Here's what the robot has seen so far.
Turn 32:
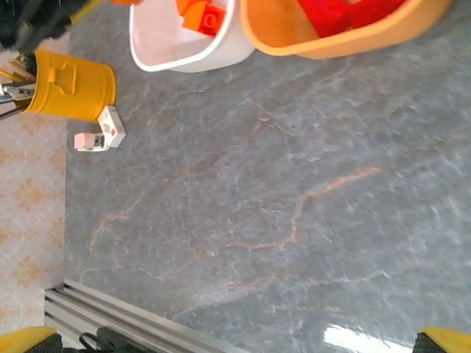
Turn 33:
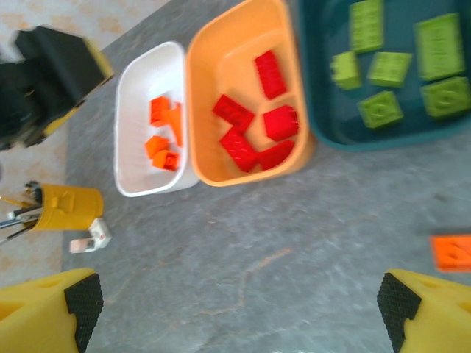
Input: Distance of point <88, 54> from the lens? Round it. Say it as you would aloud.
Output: Twenty-four centimetres.
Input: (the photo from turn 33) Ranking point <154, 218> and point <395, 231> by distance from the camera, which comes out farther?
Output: Point <154, 218>.
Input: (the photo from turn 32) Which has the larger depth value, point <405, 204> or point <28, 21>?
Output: Point <405, 204>.
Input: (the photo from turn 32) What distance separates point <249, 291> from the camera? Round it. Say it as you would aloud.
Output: Forty-two centimetres.
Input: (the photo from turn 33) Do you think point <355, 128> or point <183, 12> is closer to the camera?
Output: Point <355, 128>.
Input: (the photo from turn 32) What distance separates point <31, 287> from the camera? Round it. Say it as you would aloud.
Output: Seventy-five centimetres.
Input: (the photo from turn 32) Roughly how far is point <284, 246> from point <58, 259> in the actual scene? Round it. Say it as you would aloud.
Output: Fifty-six centimetres.
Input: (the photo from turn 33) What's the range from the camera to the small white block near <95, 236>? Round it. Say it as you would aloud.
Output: Fifty-eight centimetres.
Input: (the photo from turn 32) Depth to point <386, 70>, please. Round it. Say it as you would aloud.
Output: Thirty-three centimetres.
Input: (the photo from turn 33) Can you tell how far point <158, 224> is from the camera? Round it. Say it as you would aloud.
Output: Fifty centimetres.
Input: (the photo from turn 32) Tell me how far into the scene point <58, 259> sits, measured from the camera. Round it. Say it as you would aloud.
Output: Seventy-eight centimetres.
